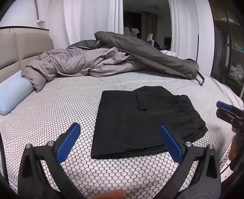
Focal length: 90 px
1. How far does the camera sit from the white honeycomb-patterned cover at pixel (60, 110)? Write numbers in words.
three hundred twenty-one millimetres
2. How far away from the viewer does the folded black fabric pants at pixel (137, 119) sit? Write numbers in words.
two hundred thirty-nine millimetres
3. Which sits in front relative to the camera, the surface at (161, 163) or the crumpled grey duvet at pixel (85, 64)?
the surface at (161, 163)
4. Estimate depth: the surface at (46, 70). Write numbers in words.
five hundred fifty-eight millimetres
